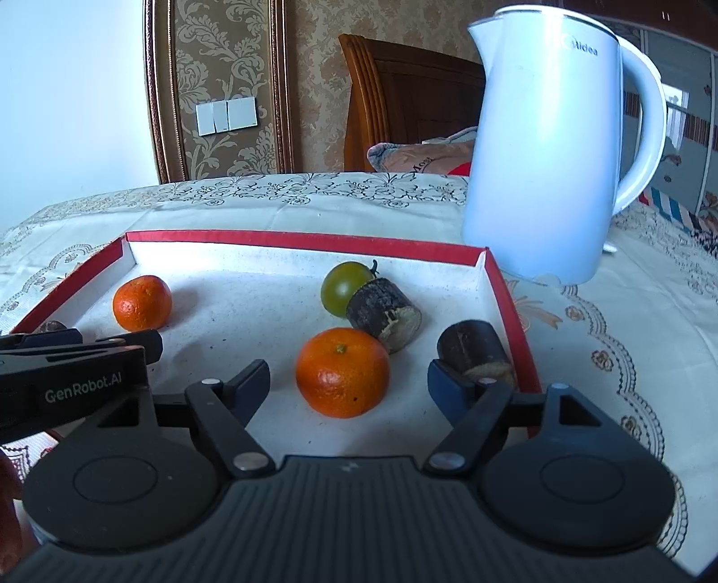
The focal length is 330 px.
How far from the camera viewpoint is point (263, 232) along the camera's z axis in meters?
0.250

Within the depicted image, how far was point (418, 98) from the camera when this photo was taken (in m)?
1.099

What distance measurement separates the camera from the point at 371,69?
95.7 cm

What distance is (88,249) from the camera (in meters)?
0.328

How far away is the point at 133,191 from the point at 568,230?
0.670m

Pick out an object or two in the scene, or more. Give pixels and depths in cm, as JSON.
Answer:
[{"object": "pale blue kettle", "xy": [548, 148], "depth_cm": 20.9}]

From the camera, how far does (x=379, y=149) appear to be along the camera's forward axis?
1009 mm

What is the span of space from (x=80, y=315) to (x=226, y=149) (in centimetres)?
75.8

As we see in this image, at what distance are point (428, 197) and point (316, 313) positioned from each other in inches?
10.65

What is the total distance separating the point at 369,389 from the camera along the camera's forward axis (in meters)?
0.136

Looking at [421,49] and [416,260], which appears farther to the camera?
[421,49]

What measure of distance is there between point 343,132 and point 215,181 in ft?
2.406

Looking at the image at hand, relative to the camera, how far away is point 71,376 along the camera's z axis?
0.084 meters

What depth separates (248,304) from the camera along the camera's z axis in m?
0.224

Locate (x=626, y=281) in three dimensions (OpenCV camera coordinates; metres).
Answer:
(0.272, -0.002, 0.243)

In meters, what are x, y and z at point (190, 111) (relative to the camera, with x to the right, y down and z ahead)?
(-0.417, -0.454, 0.727)

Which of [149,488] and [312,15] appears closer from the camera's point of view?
[149,488]

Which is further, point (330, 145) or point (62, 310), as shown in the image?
point (330, 145)
